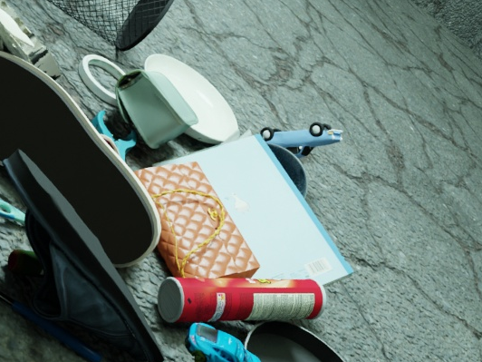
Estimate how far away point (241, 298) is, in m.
0.952
